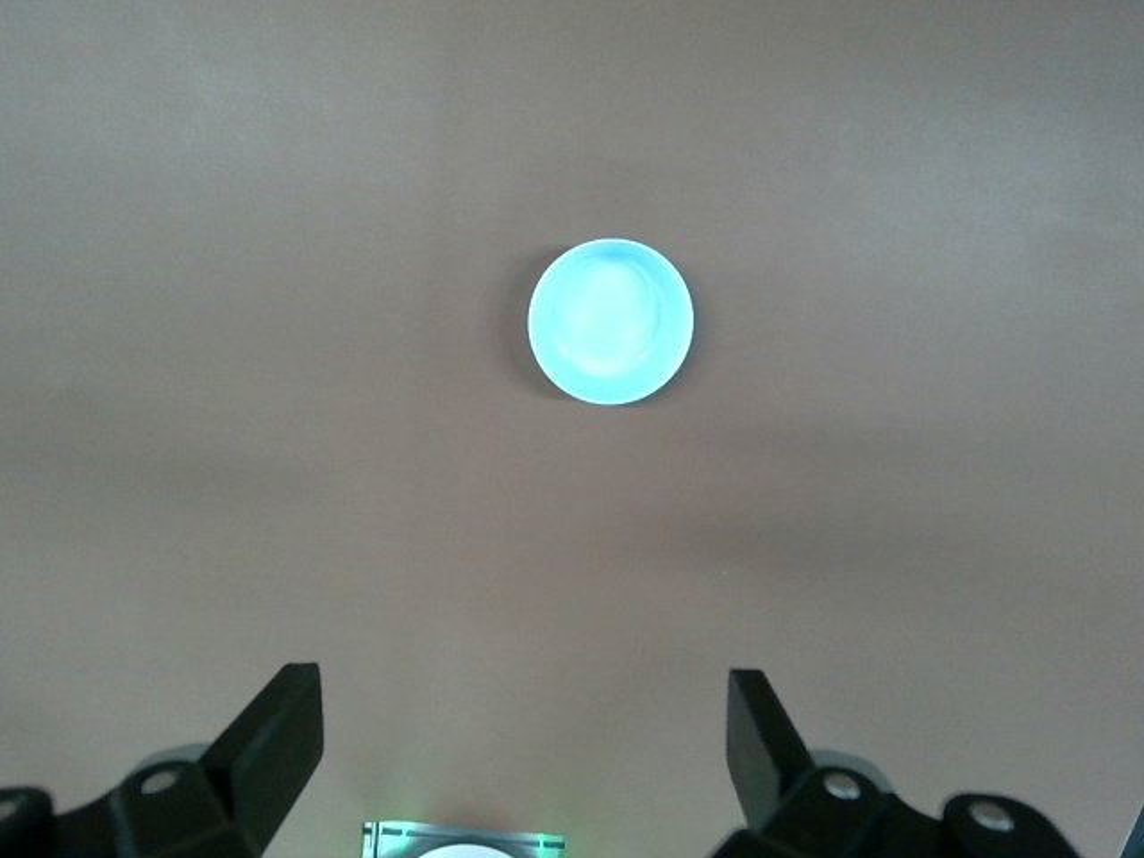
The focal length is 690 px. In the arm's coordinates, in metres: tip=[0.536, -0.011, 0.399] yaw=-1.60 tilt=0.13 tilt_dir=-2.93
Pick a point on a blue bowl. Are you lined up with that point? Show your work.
Blue bowl: at (610, 311)
Spot straight below the gripper: (541, 385)
Offset right in the picture ≈ 0.053 m
Offset up in the picture ≈ 0.058 m
Picture right, in the arm's axes = (cos(yaw), sin(yaw)) = (cos(-1.60), sin(-1.60)) = (-0.029, -1.000)
Picture up, in the arm's axes = (-sin(yaw), cos(yaw)) = (1.000, -0.029)
Move = offset right × picture right + offset up × picture up = 0.053 × (-0.029, -1.000) + 0.058 × (1.000, -0.029) = (0.056, -0.055) m
New position = tip + move = (0.536, -0.011) + (0.056, -0.055) = (0.592, -0.066) m
Distance to move = √(0.056² + (-0.055)²) = 0.078 m
Lined up (within 0.02 m)? 0.078 ≥ 0.02, so no
